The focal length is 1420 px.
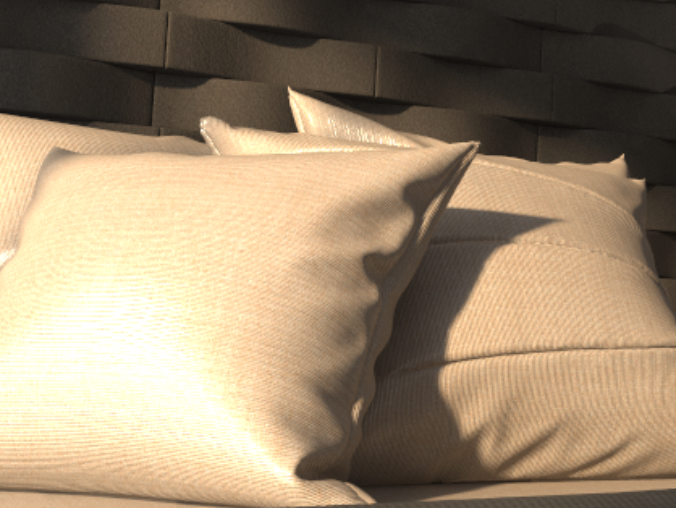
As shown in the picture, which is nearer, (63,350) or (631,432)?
(63,350)

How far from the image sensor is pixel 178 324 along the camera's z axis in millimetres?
1355

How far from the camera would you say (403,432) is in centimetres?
150

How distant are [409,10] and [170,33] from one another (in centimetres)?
49

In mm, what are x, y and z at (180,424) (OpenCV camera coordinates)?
(-137, 151, 1319)

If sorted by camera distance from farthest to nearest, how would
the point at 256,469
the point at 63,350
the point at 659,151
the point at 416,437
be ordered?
1. the point at 659,151
2. the point at 416,437
3. the point at 63,350
4. the point at 256,469

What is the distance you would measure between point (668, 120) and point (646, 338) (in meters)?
1.47

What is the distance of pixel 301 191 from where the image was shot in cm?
146

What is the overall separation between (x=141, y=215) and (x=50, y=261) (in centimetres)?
10

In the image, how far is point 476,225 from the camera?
1644 millimetres

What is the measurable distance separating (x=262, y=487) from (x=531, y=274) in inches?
18.1

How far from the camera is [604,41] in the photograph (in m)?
2.90

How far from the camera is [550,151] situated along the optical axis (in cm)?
288

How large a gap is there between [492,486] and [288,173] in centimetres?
41

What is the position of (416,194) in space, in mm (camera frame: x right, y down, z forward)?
(83, -62, 1508)

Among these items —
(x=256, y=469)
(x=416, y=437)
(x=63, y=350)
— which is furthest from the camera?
(x=416, y=437)

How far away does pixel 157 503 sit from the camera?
4.49 feet

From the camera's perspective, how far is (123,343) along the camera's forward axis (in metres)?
1.36

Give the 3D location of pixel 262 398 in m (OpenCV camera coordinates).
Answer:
(-0.06, 0.13, 1.31)

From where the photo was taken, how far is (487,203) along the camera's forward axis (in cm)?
168

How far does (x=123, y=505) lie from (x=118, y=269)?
221 mm

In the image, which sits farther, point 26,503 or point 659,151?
point 659,151
